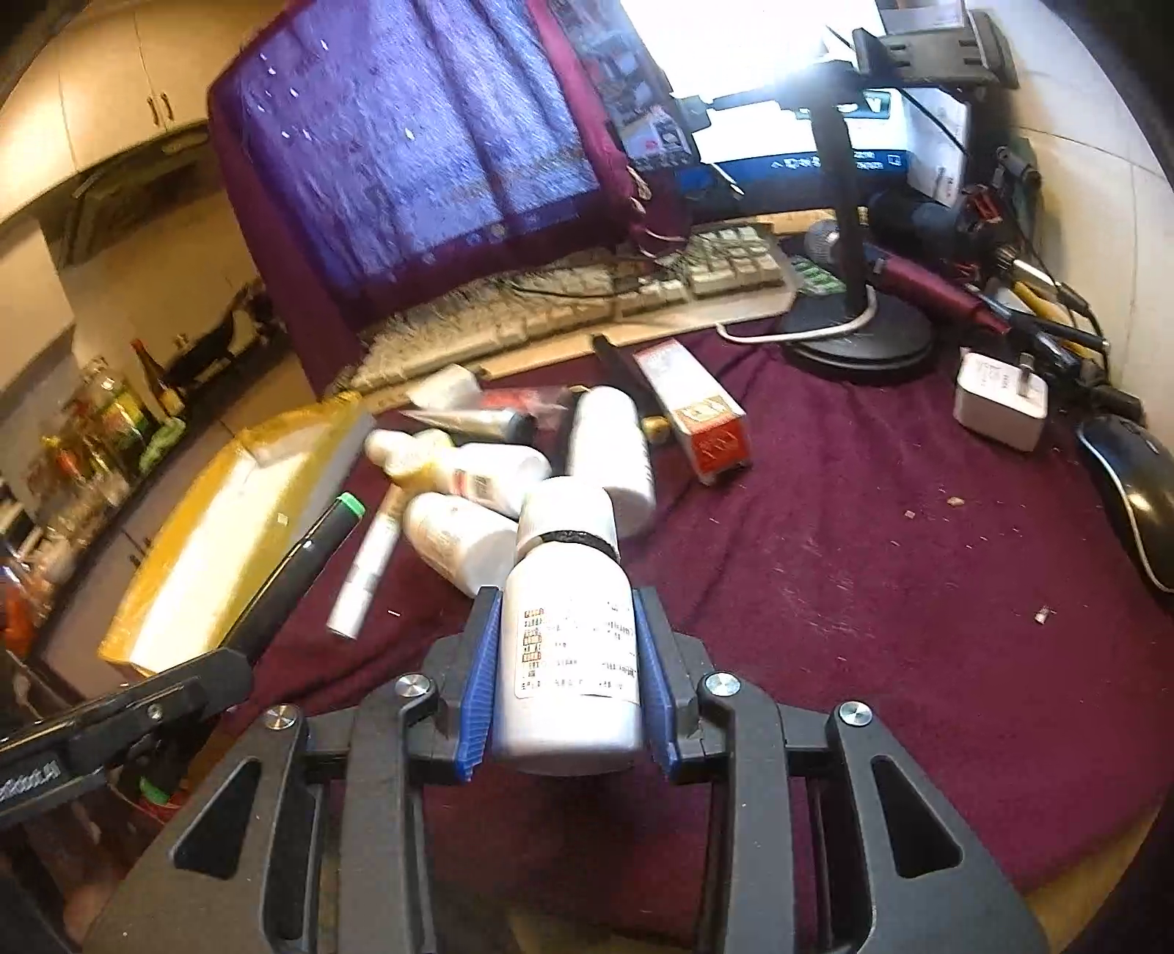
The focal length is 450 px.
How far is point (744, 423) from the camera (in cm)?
17.7
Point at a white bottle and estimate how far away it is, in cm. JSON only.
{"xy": [569, 687], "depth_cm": 8.1}
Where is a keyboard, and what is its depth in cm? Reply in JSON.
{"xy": [731, 273], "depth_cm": 31.0}
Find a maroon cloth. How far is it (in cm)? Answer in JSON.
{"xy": [808, 581], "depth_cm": 13.9}
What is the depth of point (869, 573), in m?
0.130
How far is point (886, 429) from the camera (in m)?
0.173
